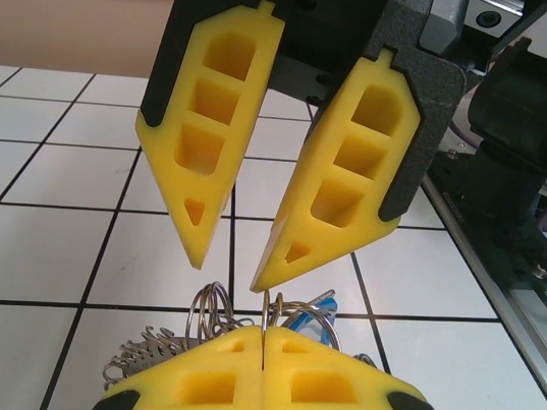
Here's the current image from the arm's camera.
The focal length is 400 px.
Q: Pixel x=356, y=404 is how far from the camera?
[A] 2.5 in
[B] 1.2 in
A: A
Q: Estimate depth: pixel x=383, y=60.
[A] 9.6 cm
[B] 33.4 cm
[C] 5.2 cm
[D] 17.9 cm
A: A
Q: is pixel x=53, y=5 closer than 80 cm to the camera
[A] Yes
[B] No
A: A
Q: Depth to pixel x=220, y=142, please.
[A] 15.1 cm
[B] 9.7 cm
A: B
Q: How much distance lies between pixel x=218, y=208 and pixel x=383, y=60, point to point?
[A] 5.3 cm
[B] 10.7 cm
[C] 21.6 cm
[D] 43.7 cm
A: A
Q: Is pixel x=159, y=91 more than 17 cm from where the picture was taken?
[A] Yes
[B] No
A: B
